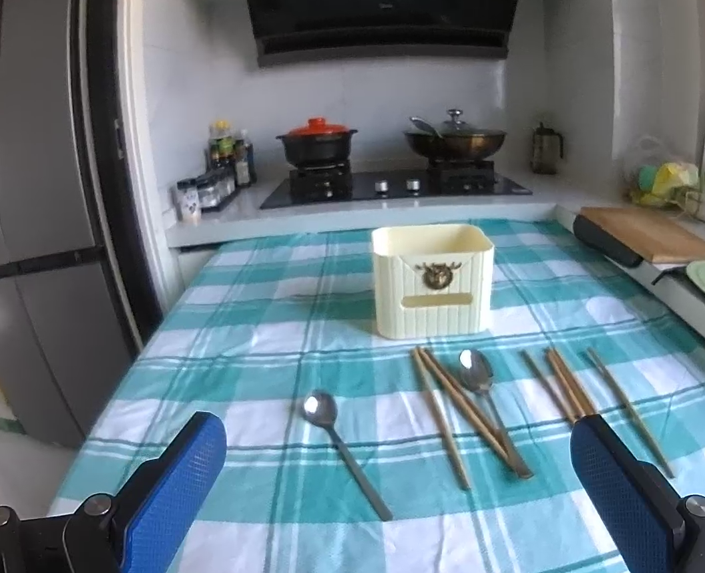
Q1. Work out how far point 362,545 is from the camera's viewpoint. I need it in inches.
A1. 11.2 inches

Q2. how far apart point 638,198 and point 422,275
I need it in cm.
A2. 84.7 centimetres

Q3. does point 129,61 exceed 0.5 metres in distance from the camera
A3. yes

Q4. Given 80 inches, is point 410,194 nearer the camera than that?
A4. yes

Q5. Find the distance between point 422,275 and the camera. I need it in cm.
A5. 52.4 centimetres

